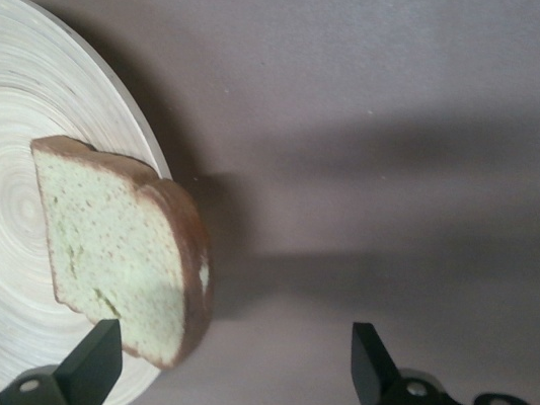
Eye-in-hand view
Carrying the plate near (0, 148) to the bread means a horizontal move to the right in the frame.
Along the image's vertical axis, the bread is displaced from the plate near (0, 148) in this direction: down.
